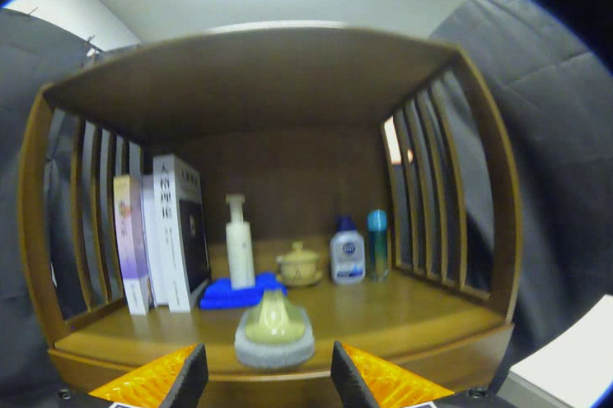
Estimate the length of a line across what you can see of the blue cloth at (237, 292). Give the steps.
True span ≈ 12.7 cm
Opposite edges: (201, 297), (283, 286)
Span in the image = √((283 - 201)² + (297 - 286)²) = 83 px
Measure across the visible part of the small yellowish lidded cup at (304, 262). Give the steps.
True span ≈ 8.1 cm
Opposite edges: (276, 266), (321, 261)
Span in the image = √((321 - 276)² + (266 - 261)²) = 45 px
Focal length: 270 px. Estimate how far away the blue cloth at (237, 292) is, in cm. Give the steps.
Distance = focal length × true span / span in the image = 270 × 12.7 / 83 = 41.3 cm
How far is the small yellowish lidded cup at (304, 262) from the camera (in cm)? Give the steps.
Distance = focal length × true span / span in the image = 270 × 8.1 / 45 = 48.6 cm
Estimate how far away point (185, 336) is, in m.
0.288
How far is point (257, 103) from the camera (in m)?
0.407
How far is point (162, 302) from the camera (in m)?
0.396
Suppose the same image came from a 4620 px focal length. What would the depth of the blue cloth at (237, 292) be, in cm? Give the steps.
Distance = focal length × true span / span in the image = 4620 × 12.7 / 83 = 706.9 cm
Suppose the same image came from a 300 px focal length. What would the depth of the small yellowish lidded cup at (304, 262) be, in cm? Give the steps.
Distance = focal length × true span / span in the image = 300 × 8.1 / 45 = 54.0 cm
